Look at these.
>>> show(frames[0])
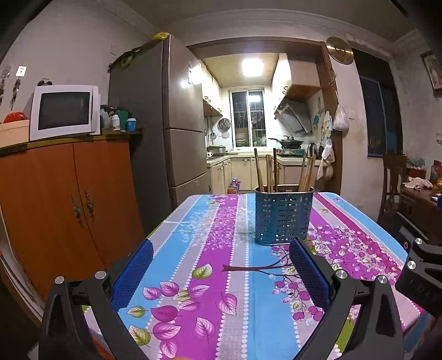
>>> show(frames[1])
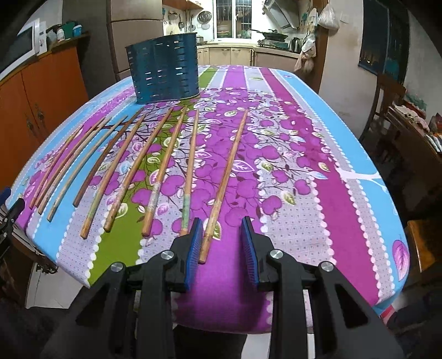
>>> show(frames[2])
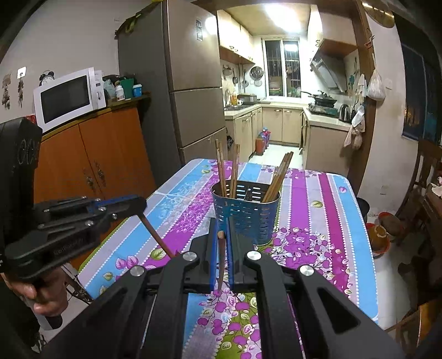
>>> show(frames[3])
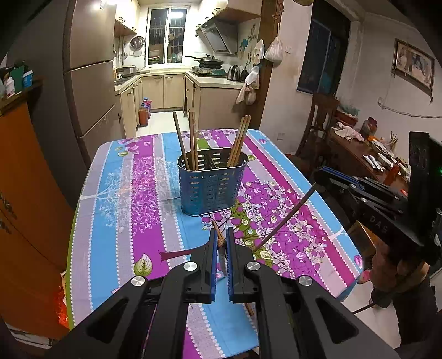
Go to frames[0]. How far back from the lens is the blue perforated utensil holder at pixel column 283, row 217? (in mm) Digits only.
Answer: 389
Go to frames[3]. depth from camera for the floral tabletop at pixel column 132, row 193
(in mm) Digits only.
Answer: 440
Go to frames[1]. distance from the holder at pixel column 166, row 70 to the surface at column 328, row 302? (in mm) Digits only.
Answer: 369
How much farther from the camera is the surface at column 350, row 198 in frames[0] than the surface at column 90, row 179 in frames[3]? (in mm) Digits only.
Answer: 943
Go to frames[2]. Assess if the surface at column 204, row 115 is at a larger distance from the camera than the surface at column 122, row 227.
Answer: yes
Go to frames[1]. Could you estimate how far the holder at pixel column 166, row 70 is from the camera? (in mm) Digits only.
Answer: 260
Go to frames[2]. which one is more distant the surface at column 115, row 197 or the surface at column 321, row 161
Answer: surface at column 321, row 161
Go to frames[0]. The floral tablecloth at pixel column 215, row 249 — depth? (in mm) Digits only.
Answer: 419
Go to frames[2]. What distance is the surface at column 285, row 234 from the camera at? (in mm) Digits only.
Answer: 420
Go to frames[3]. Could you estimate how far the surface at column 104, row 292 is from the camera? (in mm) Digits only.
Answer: 241
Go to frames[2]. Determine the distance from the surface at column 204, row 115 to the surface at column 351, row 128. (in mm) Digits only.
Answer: 1298
